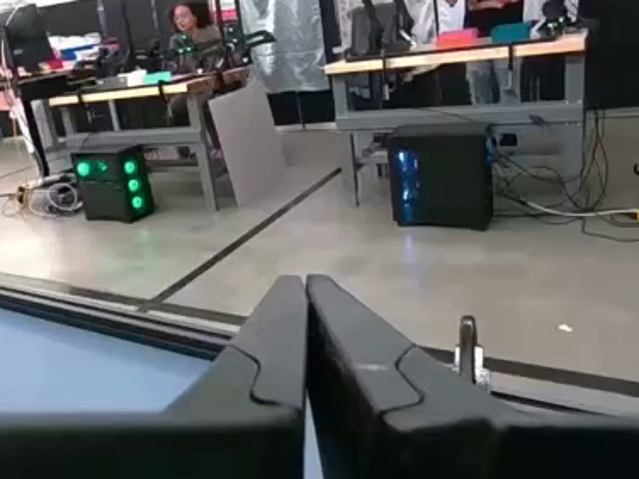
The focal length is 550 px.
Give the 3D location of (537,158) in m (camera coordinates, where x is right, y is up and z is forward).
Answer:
(1.210, 0.457, 3.248)

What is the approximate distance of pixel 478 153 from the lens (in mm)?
2710

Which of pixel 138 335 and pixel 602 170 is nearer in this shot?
pixel 138 335

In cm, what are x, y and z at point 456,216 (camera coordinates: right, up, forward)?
(67.4, 11.9, 287.9)

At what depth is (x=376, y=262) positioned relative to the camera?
2586mm

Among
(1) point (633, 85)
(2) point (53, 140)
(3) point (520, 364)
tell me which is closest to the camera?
(3) point (520, 364)

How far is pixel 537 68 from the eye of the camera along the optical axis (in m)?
2.959

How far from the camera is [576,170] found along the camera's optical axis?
2994 millimetres

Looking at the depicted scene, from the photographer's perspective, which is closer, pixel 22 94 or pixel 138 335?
pixel 138 335

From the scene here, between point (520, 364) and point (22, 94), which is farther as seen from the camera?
point (22, 94)

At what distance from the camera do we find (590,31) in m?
2.643

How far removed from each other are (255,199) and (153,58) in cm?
119.8

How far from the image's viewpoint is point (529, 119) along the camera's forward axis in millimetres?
2763

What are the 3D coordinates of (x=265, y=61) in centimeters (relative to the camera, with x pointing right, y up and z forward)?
(-46.0, 150.7, 461.2)

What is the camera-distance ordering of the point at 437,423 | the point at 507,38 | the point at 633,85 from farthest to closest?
1. the point at 633,85
2. the point at 507,38
3. the point at 437,423

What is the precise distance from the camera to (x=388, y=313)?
215.7 cm

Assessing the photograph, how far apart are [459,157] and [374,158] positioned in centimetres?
75.6

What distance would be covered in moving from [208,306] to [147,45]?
2.778 m

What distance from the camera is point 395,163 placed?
2886mm

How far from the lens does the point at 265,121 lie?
4.031 meters

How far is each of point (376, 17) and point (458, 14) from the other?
50.7 cm

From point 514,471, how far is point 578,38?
2882mm

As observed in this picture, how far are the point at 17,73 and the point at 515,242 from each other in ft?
10.440
